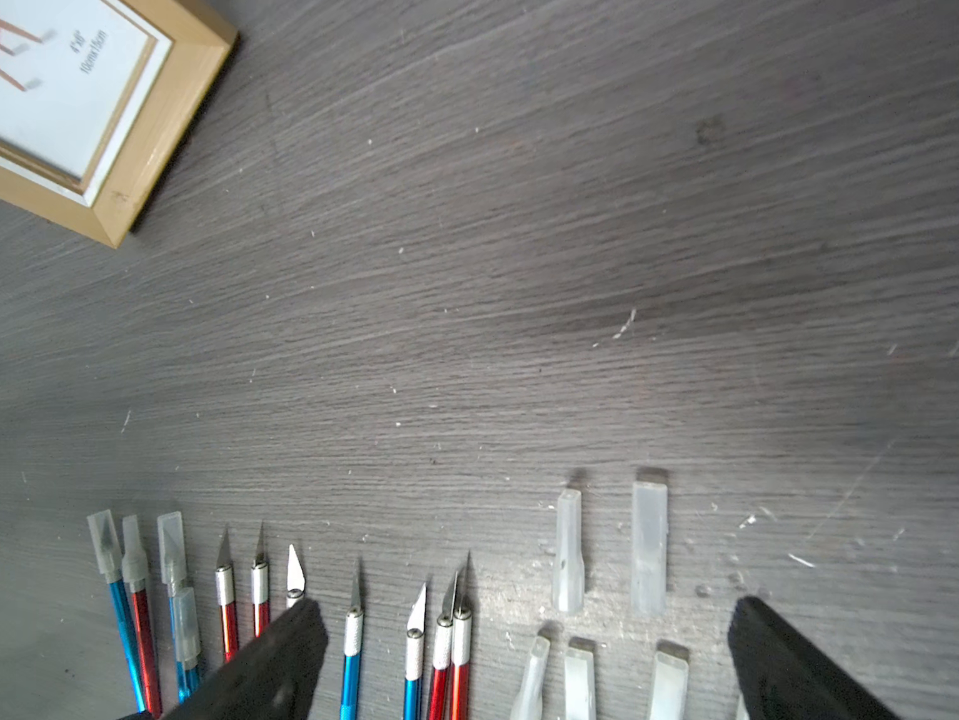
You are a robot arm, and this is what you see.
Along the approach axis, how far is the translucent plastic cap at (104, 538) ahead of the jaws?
15.7 cm
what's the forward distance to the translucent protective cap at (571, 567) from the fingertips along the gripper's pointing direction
4.8 cm
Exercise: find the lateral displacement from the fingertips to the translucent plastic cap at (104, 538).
31.5 cm to the left
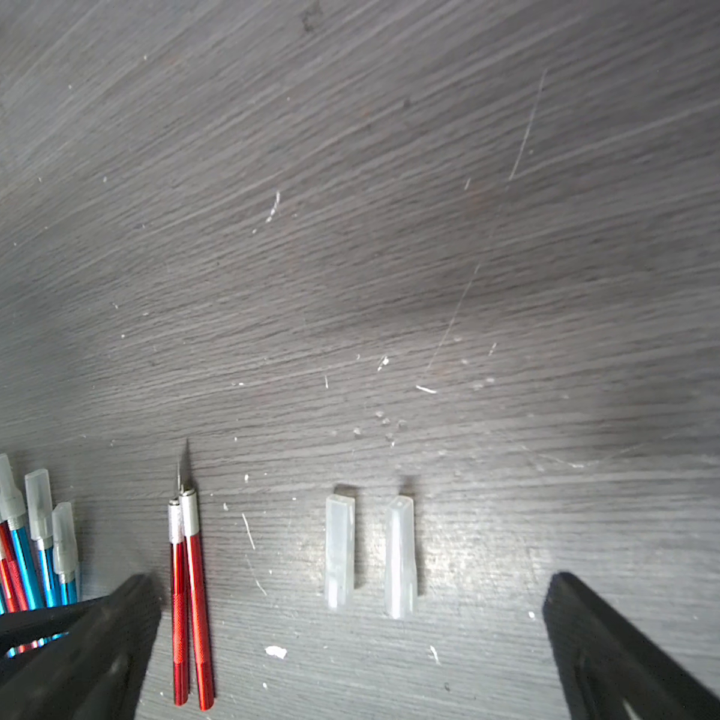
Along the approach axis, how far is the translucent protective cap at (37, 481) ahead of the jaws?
14.1 cm
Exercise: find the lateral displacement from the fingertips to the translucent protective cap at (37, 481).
21.5 cm to the left
